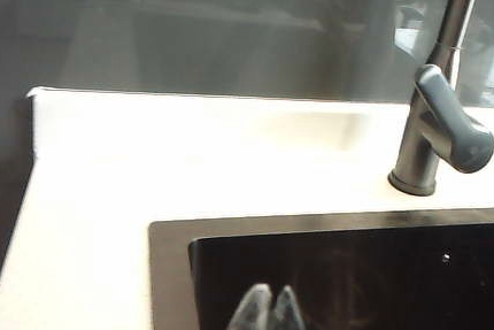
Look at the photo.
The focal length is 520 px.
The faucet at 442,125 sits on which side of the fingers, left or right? right
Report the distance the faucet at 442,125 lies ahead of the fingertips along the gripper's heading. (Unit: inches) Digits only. 11.0
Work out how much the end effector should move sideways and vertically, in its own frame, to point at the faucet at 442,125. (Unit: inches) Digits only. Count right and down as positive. [3.9, 5.2]
